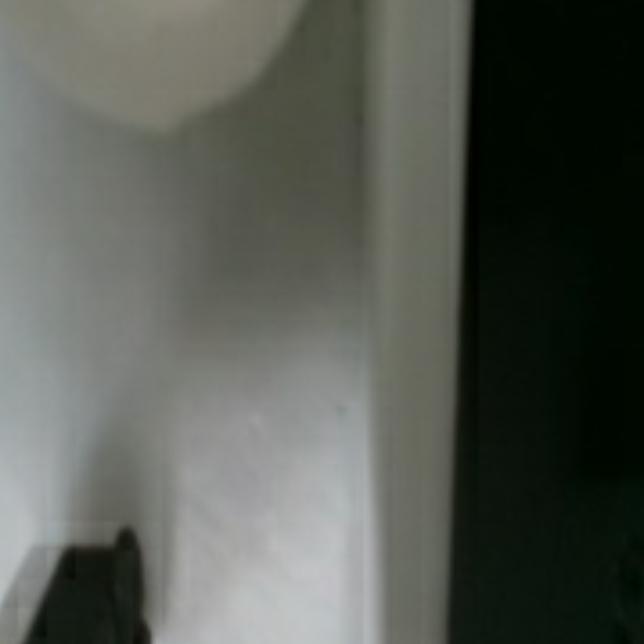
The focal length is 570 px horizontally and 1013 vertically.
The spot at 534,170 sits 86 mm from the camera.
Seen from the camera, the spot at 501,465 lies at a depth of 98 mm.
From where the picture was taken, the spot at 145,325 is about 88 mm away.
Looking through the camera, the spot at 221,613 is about 100 mm away.
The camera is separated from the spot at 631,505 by 100 mm.
